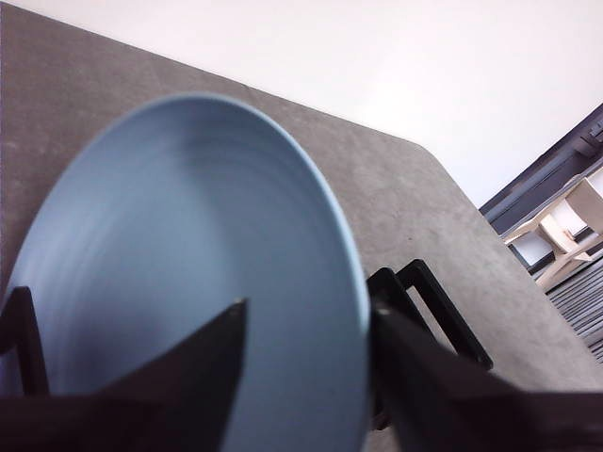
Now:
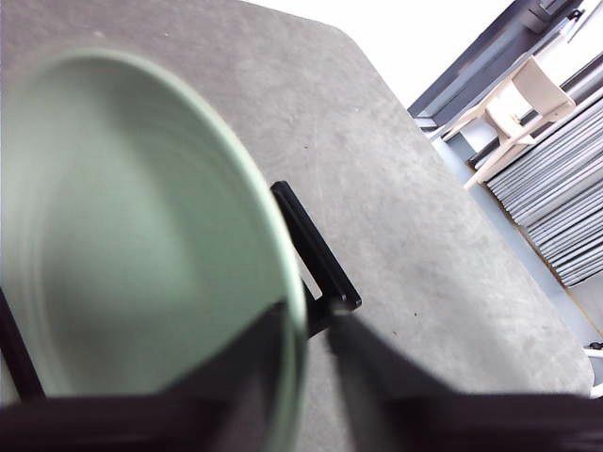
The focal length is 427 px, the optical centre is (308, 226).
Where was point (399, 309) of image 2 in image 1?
hidden
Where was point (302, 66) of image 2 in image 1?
[399, 174]
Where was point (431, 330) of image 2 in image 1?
hidden
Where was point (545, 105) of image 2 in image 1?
[600, 225]
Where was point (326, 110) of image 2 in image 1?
[421, 210]
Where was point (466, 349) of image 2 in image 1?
hidden
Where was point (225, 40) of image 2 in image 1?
[345, 151]
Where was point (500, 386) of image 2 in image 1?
out of view
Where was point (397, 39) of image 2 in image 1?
[468, 156]
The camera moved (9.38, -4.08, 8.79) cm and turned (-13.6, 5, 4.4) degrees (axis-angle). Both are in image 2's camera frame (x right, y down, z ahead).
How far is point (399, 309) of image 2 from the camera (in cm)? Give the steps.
In image 1: hidden, so can't triangulate
Depth ≈ 48.1 cm
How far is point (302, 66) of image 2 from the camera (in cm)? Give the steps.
In image 1: (399, 174)
Lens distortion: small
Without the rotation = (399, 174) rotated by (13.6, -5, -4.4) degrees = (356, 62)
Parallax in x = 356 - 302 = 54 px
Pixels from centre = 356 - 308 = 48 px
Depth = (focal length · move right - pixels from centre · move ahead) / parallax = (427 · 9.38 - 48 · 8.79) / 54 = (4005.26 - 421.92) / 54 = 3583.34 / 54 = 66.4 cm
